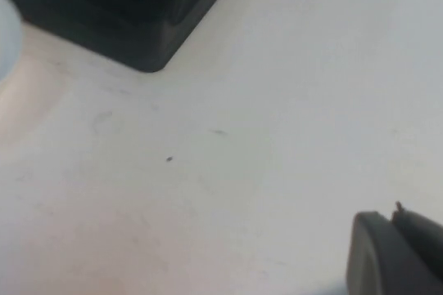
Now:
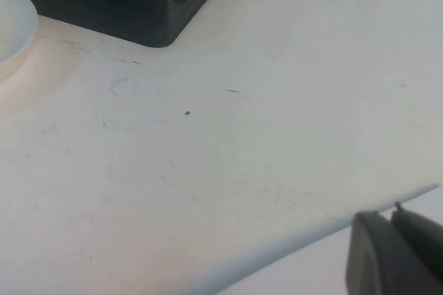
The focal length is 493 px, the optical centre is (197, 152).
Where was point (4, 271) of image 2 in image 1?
out of view
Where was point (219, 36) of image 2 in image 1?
[214, 60]
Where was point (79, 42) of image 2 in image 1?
[65, 63]
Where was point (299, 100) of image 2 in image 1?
[288, 146]
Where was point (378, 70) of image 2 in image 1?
[376, 111]
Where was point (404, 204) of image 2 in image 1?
hidden
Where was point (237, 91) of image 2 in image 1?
[225, 133]
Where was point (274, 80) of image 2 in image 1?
[266, 120]
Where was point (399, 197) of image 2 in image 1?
hidden
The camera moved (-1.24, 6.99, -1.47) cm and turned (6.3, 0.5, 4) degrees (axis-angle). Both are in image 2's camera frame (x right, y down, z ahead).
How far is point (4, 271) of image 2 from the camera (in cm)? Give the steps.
Match in image 1: out of view, so can't triangulate
Depth by eye ≈ 23.7 cm
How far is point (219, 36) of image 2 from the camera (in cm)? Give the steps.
Match in image 1: (214, 60)
Lens distortion: small
With the camera's turn undone = (214, 60) rotated by (-6.3, -0.5, -4) degrees = (205, 114)
Disparity in y = 114 - 36 = 78 px
Pixels from centre = 114 - 152 = -38 px
Depth = (focal length · move down - pixels from centre · move ahead) / disparity = (493 · 6.99 - (-38) · (-1.47)) / 78 = (3446.07 - 55.86) / 78 = 3390.21 / 78 = 43.5 cm
